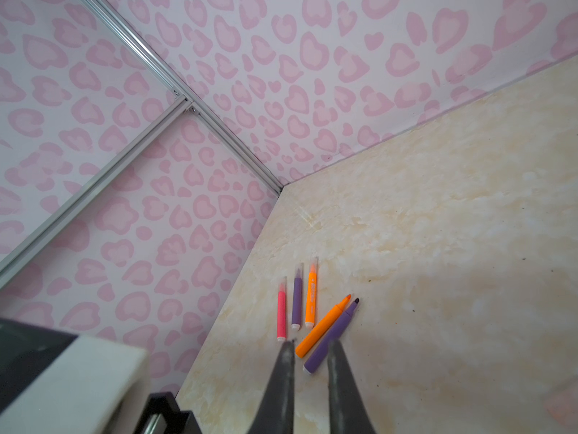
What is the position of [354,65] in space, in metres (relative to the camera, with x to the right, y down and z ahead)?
(0.145, -0.310, 0.521)

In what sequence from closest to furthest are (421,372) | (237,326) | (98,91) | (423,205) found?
(421,372) → (423,205) → (237,326) → (98,91)

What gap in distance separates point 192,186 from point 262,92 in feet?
1.087

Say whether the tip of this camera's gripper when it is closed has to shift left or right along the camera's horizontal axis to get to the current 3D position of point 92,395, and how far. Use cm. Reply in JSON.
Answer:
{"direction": "left", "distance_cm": 5.6}

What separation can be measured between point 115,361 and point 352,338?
12.49 inches

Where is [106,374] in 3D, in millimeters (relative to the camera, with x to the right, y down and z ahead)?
(-49, 40, 70)

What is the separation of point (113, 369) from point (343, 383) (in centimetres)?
6.5

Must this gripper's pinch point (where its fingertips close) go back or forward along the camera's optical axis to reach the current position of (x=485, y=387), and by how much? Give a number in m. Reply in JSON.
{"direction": "forward", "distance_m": 0.113}

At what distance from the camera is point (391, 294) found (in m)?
0.327

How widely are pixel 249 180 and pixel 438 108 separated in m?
0.611

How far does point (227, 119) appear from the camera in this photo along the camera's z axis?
0.807 m

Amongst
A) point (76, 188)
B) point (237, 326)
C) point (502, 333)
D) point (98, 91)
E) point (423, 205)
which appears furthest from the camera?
point (98, 91)

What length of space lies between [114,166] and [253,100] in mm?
386

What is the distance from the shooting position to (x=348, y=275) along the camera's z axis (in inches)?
15.97

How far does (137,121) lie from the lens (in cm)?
69.7

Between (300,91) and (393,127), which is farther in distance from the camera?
(300,91)

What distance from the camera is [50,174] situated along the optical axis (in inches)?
22.77

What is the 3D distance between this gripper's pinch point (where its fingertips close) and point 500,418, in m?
0.224

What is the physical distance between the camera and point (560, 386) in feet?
0.572

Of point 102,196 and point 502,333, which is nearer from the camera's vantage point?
point 502,333

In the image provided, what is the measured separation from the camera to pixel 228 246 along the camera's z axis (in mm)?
801

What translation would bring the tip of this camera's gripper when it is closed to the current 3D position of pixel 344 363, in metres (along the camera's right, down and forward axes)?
(0.012, -0.006, -0.016)

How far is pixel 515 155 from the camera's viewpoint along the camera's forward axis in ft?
1.024

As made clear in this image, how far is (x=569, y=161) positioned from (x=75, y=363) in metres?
0.443

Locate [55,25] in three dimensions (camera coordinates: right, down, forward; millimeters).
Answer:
(-548, -423, 624)

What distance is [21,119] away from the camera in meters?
0.565
